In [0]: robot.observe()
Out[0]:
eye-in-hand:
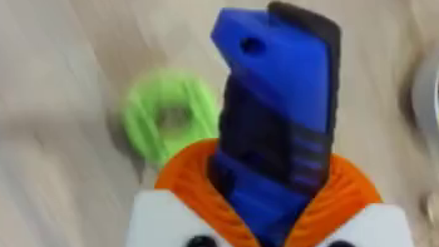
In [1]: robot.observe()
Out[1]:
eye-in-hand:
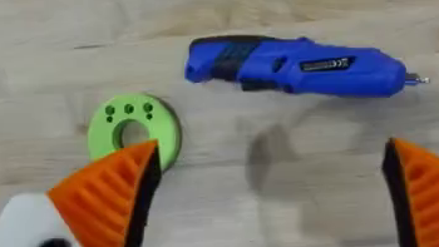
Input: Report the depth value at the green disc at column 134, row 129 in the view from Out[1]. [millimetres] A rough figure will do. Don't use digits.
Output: four hundred seventy-seven millimetres
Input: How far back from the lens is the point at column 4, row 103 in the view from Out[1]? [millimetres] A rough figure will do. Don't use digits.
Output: five hundred eight millimetres
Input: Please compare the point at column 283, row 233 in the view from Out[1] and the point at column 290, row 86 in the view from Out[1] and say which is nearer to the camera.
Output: the point at column 290, row 86 in the view from Out[1]
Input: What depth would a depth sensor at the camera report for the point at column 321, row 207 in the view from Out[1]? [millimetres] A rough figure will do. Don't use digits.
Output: four hundred forty millimetres
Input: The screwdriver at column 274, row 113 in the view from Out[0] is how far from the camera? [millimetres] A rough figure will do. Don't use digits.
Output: one hundred forty-two millimetres
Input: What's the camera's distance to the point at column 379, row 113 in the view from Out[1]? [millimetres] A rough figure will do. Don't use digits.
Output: four hundred thirty-five millimetres
